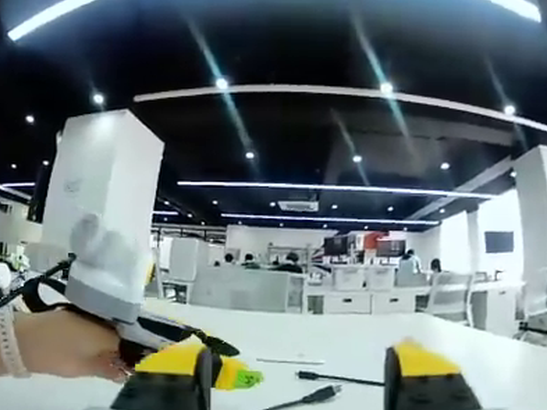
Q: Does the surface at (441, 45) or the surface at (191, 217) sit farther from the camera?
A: The surface at (191, 217) is the more distant one.
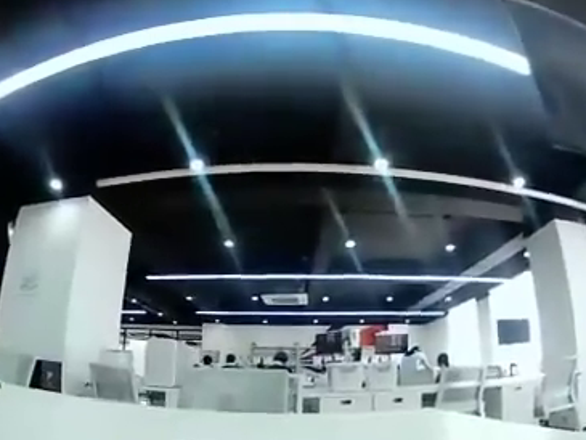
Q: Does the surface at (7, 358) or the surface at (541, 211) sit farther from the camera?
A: The surface at (541, 211) is the more distant one.
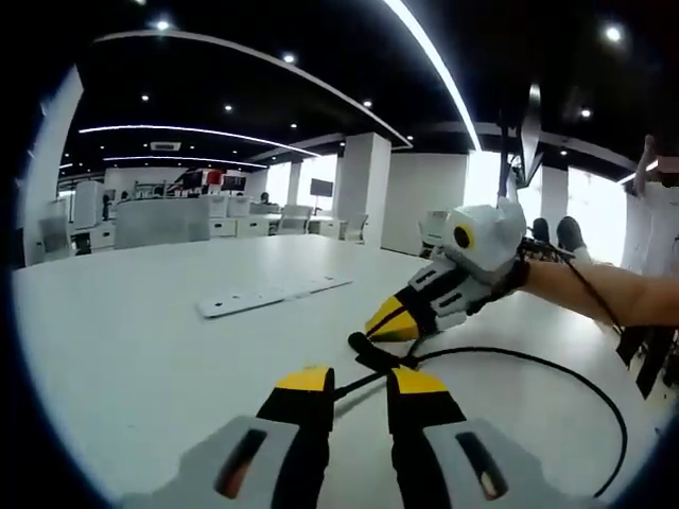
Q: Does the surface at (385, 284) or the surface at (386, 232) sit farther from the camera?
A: The surface at (386, 232) is the more distant one.
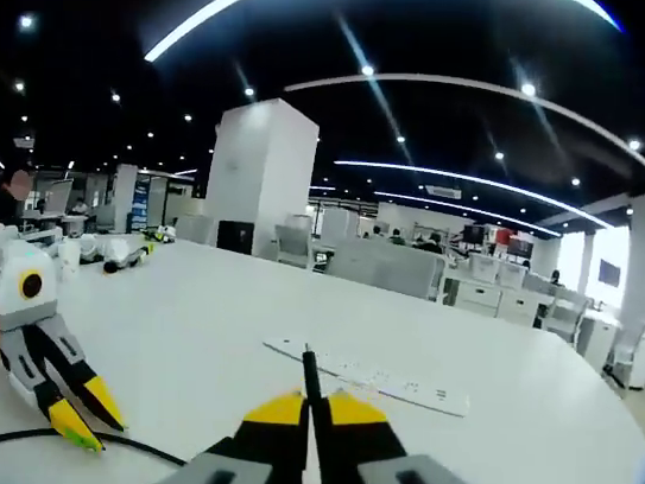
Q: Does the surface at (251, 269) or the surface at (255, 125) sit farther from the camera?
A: The surface at (255, 125) is the more distant one.
